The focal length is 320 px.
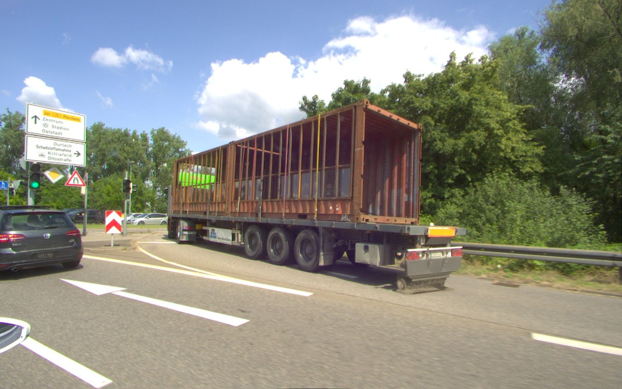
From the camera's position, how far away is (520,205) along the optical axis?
46.1 ft

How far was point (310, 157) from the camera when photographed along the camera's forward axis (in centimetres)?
1168

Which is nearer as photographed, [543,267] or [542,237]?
[543,267]

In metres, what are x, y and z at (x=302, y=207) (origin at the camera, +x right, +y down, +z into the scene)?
(-0.25, 0.17, 8.31)

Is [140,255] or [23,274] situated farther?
[140,255]

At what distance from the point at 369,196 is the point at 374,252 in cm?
112

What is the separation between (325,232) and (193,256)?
4.77 meters

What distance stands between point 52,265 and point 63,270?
79 centimetres

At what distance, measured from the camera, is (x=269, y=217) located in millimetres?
9367

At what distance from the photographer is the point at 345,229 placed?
284 inches

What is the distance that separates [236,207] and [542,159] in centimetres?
2001

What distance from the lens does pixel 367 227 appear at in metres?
6.62

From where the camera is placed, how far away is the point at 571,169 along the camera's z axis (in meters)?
22.3

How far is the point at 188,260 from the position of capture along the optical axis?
29.5 feet

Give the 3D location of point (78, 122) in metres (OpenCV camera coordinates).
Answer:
(-11.30, -3.66, 15.42)

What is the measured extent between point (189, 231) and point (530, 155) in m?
20.2

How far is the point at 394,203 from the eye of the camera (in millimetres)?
8985

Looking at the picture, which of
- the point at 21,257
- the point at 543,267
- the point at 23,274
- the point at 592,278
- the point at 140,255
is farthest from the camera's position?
the point at 140,255

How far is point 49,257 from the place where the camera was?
6586 millimetres

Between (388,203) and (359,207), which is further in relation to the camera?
(388,203)

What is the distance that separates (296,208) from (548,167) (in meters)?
19.5

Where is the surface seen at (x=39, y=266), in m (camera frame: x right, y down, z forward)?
(-5.52, 1.28, 6.46)

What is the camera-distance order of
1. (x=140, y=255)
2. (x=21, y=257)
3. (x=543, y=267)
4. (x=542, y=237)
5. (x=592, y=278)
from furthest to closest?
1. (x=542, y=237)
2. (x=140, y=255)
3. (x=543, y=267)
4. (x=592, y=278)
5. (x=21, y=257)
